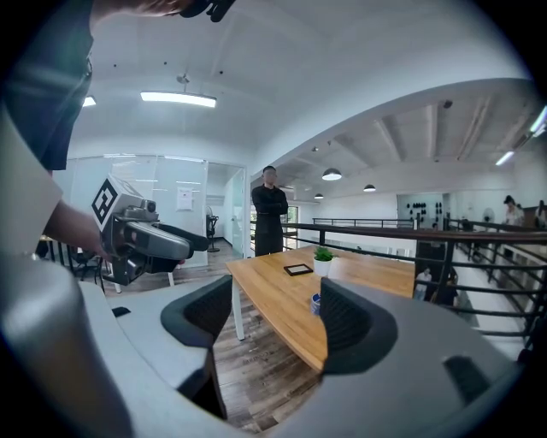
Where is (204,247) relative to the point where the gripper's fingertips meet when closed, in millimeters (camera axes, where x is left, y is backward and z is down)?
(113, -94, 2)

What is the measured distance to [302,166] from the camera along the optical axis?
16.930 ft

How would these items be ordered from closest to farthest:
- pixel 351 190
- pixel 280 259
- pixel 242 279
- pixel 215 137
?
pixel 242 279 → pixel 280 259 → pixel 215 137 → pixel 351 190

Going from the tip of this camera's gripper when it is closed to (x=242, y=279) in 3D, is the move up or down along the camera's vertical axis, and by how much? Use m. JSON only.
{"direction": "down", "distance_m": 0.298}

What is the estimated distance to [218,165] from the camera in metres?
2.838

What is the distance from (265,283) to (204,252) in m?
2.577

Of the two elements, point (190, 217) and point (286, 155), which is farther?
point (190, 217)

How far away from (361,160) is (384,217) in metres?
2.604

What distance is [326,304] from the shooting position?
7.4 centimetres

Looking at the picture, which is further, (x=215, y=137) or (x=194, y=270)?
(x=215, y=137)

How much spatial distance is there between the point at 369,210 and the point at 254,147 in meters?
5.360

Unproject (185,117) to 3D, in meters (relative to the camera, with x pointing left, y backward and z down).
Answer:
(1.935, -2.062, -2.120)

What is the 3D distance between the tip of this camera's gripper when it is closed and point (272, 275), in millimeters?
673

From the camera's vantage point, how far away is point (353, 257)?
3.033 feet

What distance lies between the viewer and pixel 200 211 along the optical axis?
8.498 feet

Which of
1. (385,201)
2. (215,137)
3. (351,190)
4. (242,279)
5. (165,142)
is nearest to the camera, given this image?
(242,279)

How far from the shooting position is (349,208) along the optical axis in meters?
5.803

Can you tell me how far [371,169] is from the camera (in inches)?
184.74

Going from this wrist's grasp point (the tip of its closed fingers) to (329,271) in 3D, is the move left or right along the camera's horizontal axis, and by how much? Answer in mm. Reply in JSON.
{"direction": "right", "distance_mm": 341}

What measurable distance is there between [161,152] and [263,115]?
7.863ft

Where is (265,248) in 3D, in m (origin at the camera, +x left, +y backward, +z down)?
(0.124, -1.585, 0.412)

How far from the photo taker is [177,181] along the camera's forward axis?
7.491ft

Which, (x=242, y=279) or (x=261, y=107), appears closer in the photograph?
(x=242, y=279)

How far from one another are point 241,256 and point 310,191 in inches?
194.93

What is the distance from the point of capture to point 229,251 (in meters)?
3.767

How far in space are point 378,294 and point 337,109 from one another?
185.9 cm

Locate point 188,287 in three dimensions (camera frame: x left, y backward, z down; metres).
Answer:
(0.051, -0.061, 0.042)
